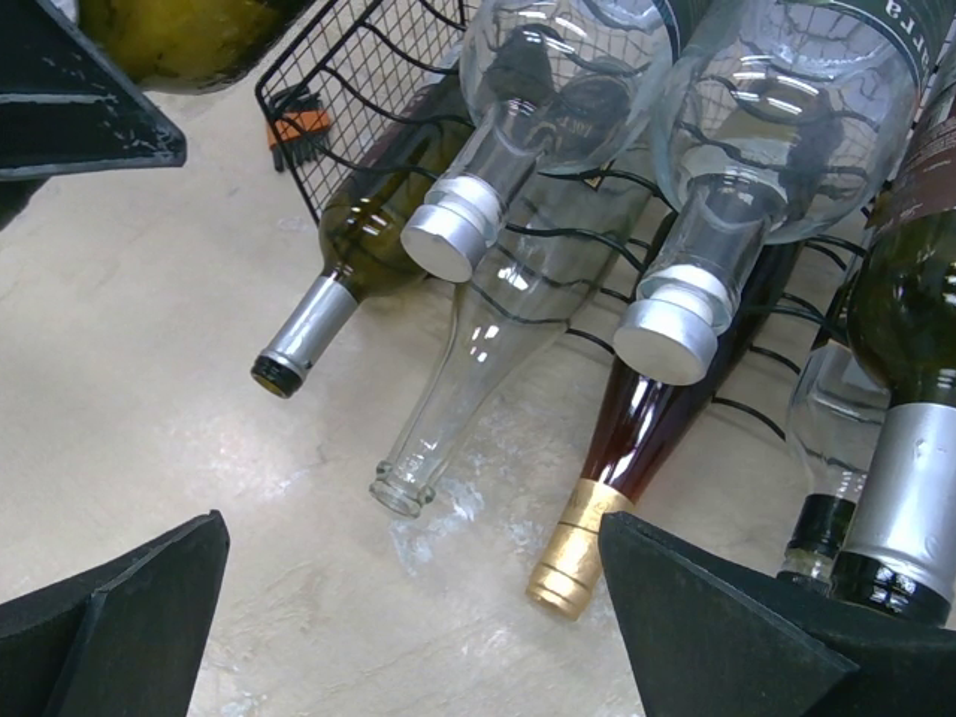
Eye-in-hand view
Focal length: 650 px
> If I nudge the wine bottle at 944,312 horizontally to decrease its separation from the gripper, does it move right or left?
left
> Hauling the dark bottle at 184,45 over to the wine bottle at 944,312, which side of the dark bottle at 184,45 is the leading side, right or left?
right
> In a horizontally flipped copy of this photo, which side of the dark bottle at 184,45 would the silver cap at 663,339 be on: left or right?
left
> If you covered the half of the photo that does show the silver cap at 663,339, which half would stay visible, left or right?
left
